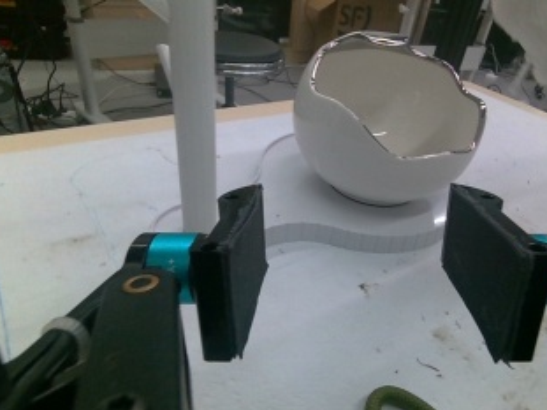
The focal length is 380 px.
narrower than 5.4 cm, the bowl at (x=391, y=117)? no
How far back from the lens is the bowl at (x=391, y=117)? 33.0 cm
